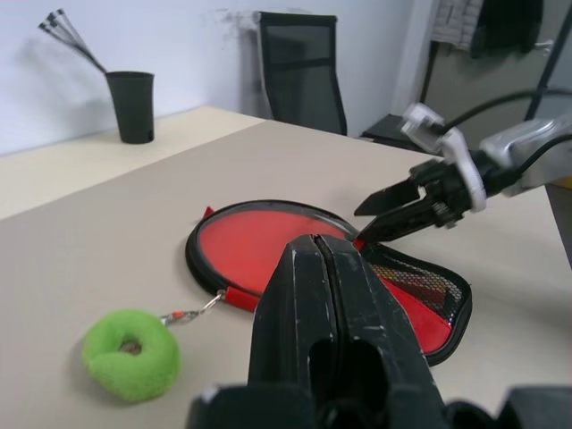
Work out whether the spot at (419, 355) or the spot at (10, 223) is the more distant one. The spot at (10, 223).
Work out whether the spot at (67, 77) or the spot at (476, 191) is the more distant one. The spot at (67, 77).
Work out whether the spot at (177, 306) or the spot at (554, 275) is the more distant one. The spot at (554, 275).
At what distance from the camera does the spot at (427, 324) appear? About 283 millimeters.
Kindly provide the distance between the spot at (427, 324) and the spot at (554, 275). The distance is about 204 millimeters.
I'd like to know the distance between the spot at (419, 355) and the spot at (476, 191). The distance is about 287 millimeters.
